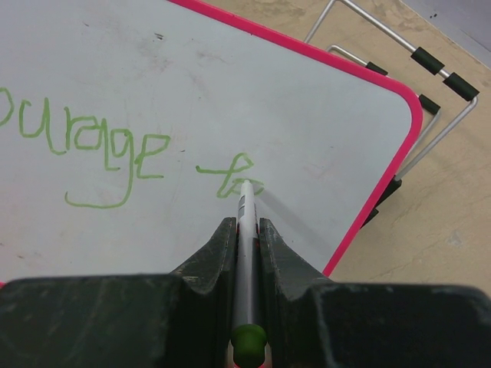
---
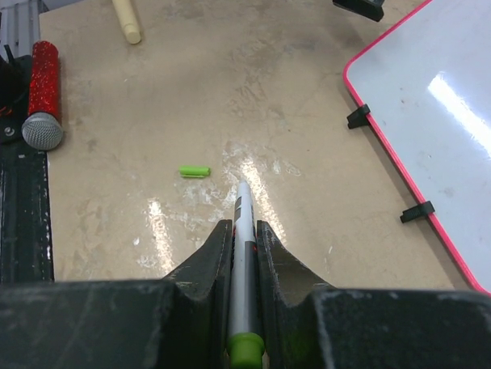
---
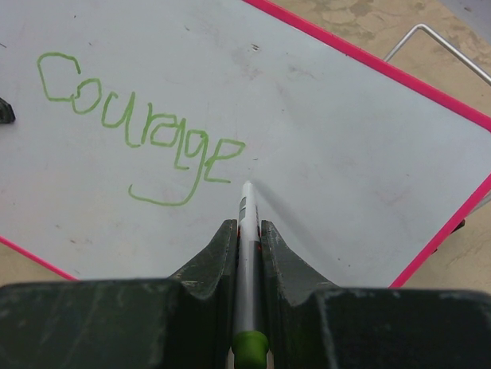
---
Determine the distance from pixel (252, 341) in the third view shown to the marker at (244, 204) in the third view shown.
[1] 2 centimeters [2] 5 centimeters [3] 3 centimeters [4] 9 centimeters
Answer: [4] 9 centimeters
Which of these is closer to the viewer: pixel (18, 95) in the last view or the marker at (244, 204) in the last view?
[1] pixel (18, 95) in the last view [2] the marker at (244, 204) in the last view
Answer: [2] the marker at (244, 204) in the last view
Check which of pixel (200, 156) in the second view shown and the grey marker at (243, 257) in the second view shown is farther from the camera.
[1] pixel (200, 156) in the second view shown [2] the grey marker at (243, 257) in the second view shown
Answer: [1] pixel (200, 156) in the second view shown
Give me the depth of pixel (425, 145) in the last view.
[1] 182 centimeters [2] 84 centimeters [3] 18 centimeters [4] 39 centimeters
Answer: [3] 18 centimeters
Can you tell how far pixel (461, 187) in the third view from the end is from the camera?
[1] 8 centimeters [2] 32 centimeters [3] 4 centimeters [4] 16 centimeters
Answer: [2] 32 centimeters
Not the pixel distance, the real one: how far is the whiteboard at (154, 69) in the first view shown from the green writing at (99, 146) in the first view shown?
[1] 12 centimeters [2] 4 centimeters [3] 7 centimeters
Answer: [3] 7 centimeters
